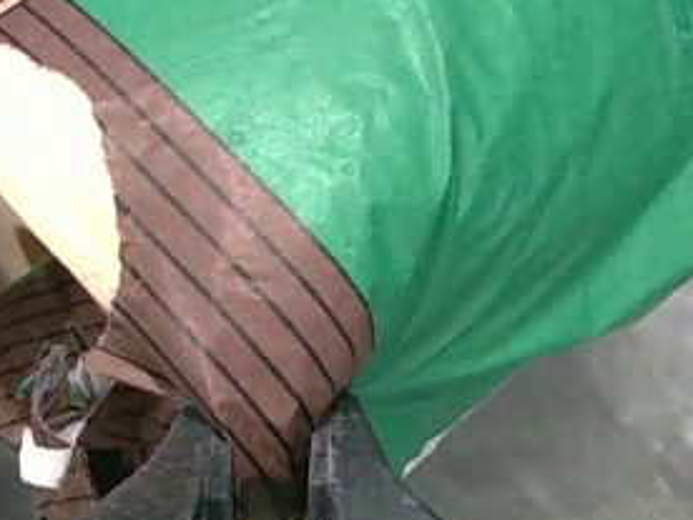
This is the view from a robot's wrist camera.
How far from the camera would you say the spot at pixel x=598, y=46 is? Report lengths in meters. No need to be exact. Roughly 0.14m from the viewpoint.
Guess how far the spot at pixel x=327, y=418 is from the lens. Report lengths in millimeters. Approximately 126mm.
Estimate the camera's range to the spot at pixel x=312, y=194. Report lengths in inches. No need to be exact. The camera is 5in from the spot at pixel x=312, y=194.
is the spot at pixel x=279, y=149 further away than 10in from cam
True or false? false
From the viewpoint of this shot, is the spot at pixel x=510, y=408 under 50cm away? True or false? true
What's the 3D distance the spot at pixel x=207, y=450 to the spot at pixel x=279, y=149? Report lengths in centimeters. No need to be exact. About 4cm.
